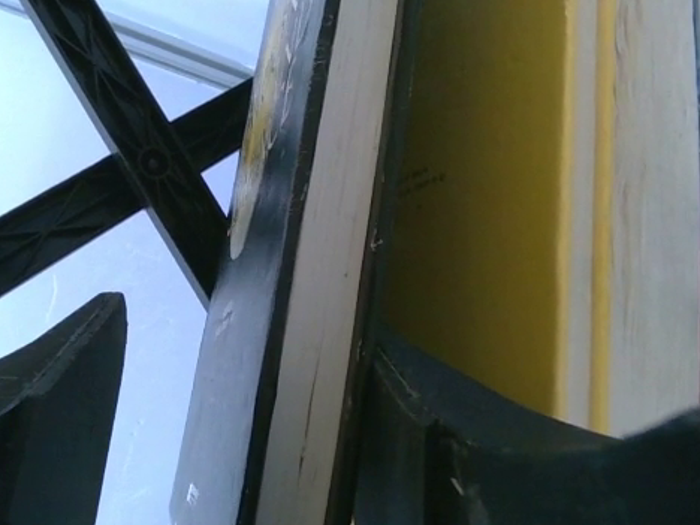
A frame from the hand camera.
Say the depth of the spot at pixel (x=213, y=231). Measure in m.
Looks like 0.25 m.
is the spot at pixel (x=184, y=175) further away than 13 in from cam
no
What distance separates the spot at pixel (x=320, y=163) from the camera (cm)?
That's 11 cm.
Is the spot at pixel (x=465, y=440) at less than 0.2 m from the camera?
yes
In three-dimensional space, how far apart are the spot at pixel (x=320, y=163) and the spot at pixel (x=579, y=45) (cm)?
Just about 6 cm.
